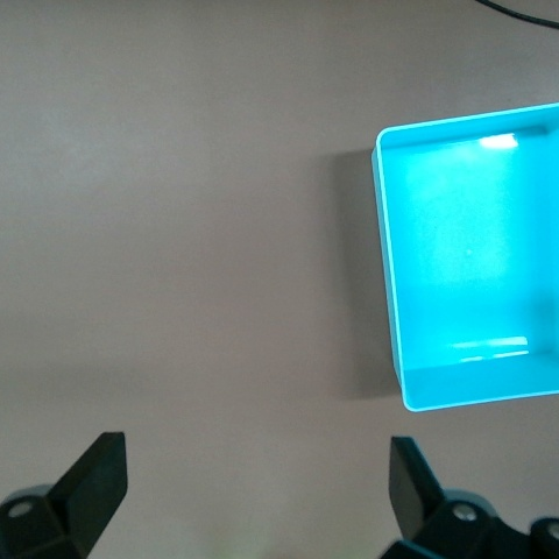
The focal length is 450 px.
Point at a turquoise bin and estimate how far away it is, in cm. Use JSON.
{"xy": [494, 198], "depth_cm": 57.8}
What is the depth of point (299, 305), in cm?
60.9
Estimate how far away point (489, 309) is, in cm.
60.3
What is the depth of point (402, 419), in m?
0.634
